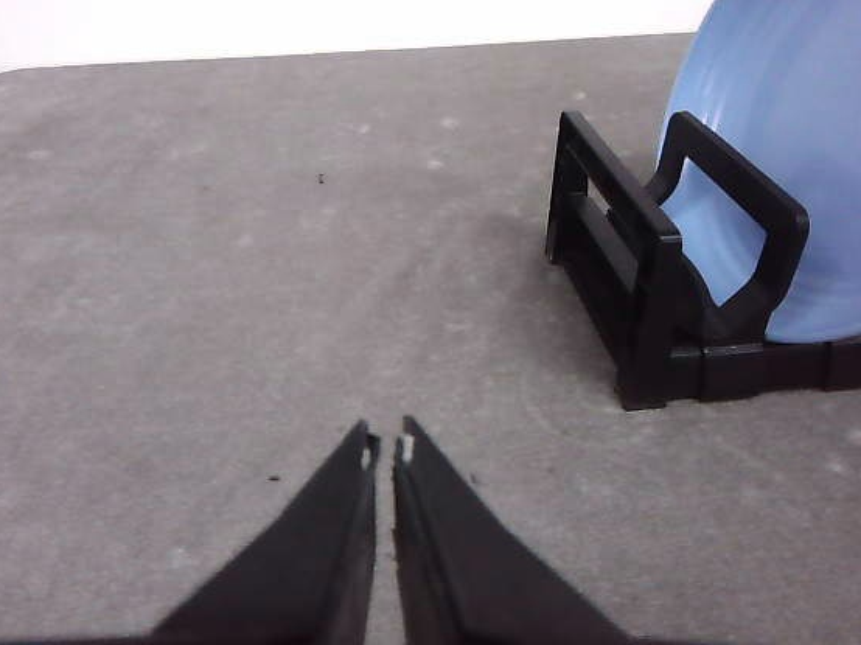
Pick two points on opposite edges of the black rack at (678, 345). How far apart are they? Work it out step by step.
Physical size ≈ 13.1 cm
Edge pixels: (686, 113), (714, 399)
Size in the image = √((714 − 686)² + (399 − 113)²) = 287 px
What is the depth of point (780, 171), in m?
0.331
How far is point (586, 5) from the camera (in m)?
0.683
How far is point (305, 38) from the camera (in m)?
0.695
